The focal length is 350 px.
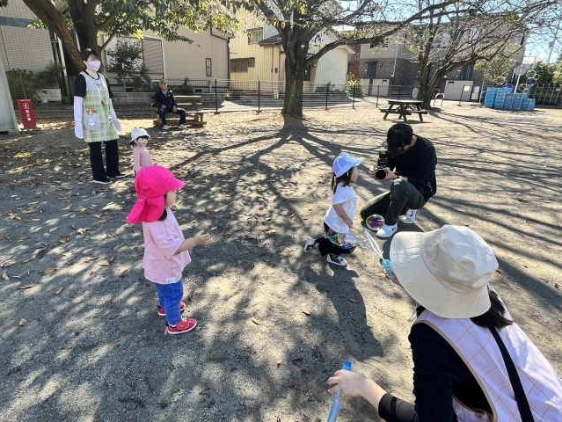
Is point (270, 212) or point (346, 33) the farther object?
point (346, 33)

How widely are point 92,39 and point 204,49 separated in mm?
14795

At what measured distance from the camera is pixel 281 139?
10.8m

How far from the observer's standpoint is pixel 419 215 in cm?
509

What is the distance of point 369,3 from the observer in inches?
441

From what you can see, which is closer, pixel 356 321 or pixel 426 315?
pixel 426 315

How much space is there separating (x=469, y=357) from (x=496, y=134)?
1409cm

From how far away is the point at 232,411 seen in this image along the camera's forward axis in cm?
208

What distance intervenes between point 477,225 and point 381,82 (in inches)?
1685

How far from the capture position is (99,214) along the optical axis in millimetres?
4885

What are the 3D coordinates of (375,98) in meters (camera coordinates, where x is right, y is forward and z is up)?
(9.43, 35.38, 11.33)

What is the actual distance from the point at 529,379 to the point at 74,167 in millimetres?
7902

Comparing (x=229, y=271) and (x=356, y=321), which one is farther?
(x=229, y=271)

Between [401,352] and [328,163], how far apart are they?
5.69m

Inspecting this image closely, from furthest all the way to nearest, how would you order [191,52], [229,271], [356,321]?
1. [191,52]
2. [229,271]
3. [356,321]

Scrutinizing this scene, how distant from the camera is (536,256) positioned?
401cm

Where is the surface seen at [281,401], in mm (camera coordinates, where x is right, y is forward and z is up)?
(5, 2167, -1165)

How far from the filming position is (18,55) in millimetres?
16700

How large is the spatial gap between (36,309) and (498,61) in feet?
112

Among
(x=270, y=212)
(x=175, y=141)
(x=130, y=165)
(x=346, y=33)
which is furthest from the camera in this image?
(x=346, y=33)

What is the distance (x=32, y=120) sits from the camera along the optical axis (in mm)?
10754

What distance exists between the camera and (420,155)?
4.50m

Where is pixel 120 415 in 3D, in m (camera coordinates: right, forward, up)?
(-0.93, 2.05, -1.18)
